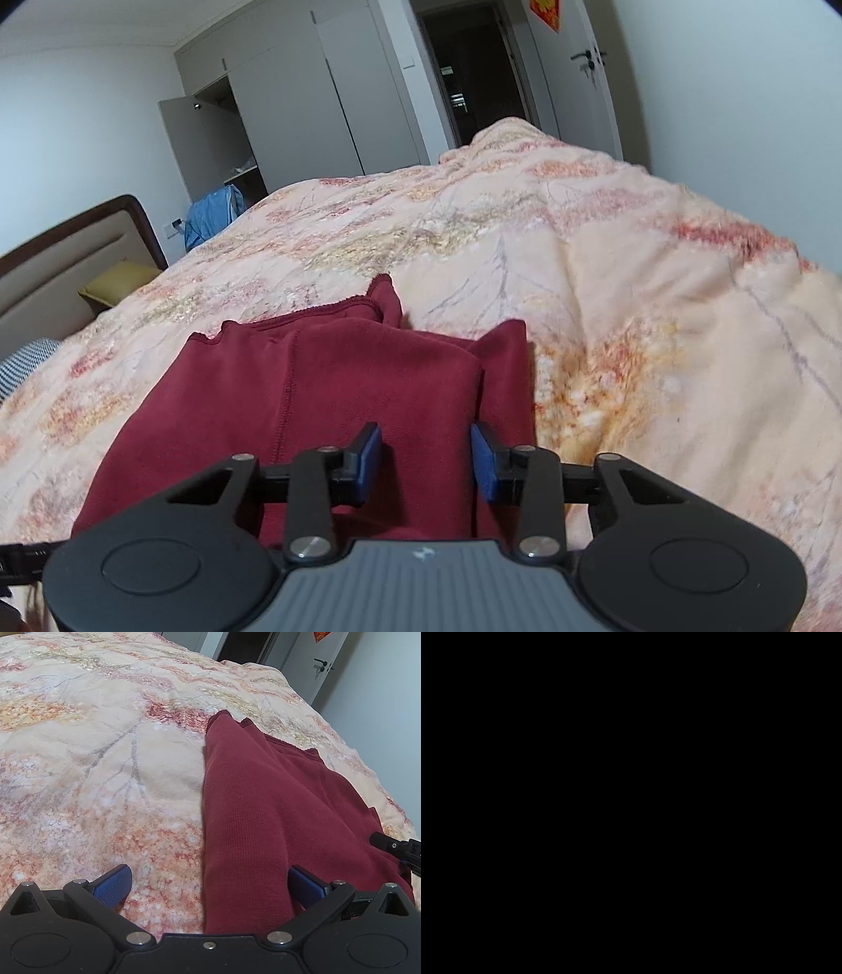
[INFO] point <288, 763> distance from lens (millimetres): 264
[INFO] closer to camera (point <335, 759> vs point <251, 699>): point <335, 759>
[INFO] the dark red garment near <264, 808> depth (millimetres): 152
